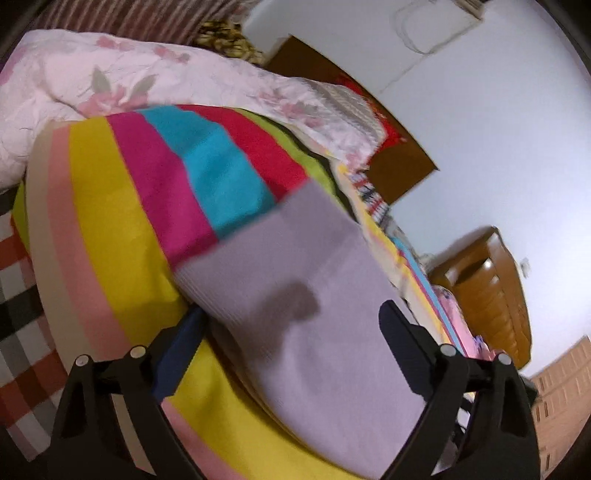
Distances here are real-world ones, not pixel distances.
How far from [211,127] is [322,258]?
16.7 centimetres

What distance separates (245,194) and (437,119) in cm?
159.4

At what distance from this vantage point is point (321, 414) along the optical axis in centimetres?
10.9

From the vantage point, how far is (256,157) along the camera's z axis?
0.210m

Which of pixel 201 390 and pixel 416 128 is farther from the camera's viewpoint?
pixel 416 128

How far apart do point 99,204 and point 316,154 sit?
27.3cm

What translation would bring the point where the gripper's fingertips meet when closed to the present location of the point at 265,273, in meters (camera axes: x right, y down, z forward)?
(-0.017, -0.017, 0.005)

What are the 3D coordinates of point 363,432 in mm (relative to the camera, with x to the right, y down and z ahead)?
(49, 132, 114)

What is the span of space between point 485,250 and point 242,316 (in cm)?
175.2

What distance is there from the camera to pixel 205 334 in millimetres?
108

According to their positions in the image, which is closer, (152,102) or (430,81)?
(152,102)

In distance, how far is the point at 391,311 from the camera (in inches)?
3.88

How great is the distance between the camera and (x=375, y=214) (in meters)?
1.179

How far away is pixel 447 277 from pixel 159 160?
5.615 feet

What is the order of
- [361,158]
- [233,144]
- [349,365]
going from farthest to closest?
1. [361,158]
2. [233,144]
3. [349,365]

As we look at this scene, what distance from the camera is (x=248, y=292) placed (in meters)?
0.123

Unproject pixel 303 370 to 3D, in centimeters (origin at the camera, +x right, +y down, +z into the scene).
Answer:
(0.6, 7.3, 11.6)

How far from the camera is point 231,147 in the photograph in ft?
0.644

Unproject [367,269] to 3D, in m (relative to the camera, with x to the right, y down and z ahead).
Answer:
(0.062, 0.022, 0.185)

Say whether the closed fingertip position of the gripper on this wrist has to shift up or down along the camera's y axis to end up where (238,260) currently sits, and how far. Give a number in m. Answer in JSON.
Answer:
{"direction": "up", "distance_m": 0.025}

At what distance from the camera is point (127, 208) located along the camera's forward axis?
117 millimetres

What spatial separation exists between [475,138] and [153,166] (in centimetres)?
174.8

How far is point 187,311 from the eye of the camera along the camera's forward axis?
0.100 meters

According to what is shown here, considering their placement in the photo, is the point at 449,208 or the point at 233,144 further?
the point at 449,208

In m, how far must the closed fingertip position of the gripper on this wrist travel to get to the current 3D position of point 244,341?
0.037

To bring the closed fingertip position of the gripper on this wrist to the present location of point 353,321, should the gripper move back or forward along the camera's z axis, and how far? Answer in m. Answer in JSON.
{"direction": "forward", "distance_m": 0.022}

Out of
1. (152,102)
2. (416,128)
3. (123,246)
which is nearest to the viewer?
(123,246)
